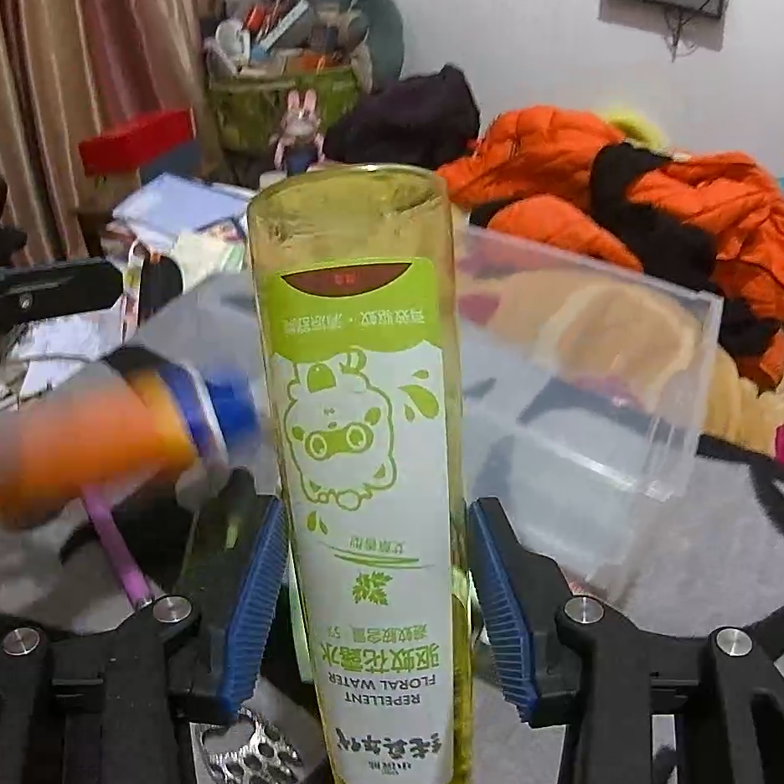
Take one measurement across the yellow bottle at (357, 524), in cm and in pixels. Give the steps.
True span ≈ 3.7 cm
Opposite edges: (291, 529), (463, 517)
Span in the image = √((463 − 291)² + (529 − 517)²) = 172 px
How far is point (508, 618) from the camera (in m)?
0.08
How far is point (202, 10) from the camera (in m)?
1.65
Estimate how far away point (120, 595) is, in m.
0.21
